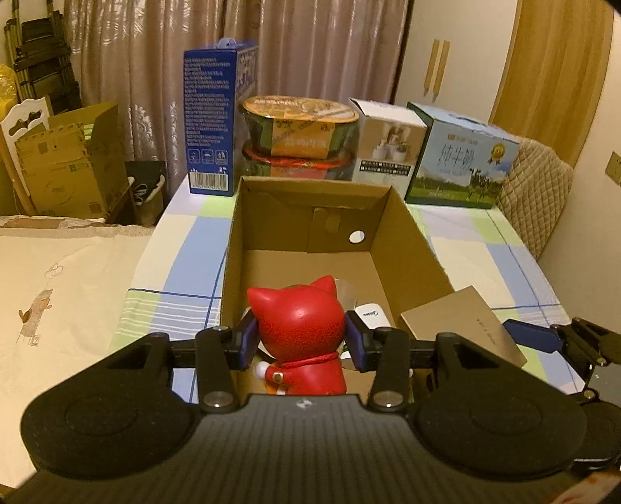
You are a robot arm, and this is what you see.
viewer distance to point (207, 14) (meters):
1.01
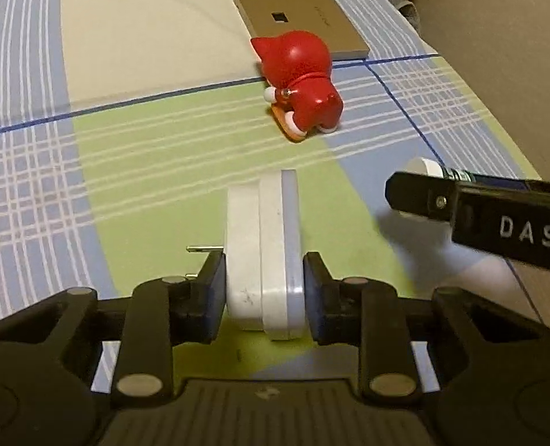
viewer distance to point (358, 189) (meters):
0.26
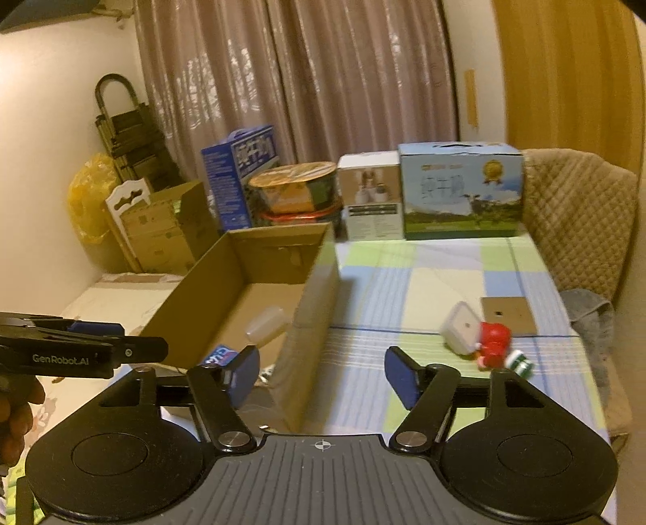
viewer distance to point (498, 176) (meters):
0.54
